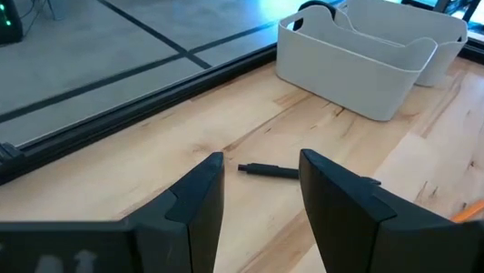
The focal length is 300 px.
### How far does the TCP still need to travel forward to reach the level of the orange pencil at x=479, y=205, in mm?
It's 143 mm.

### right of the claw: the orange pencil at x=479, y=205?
Yes.

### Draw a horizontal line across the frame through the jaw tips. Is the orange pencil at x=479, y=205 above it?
No.

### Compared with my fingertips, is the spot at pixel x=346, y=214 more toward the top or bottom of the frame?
The spot at pixel x=346, y=214 is closer to the bottom edge than the fingertips.

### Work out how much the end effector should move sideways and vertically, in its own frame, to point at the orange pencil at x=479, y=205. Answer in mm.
It's 233 mm right and 129 mm down.

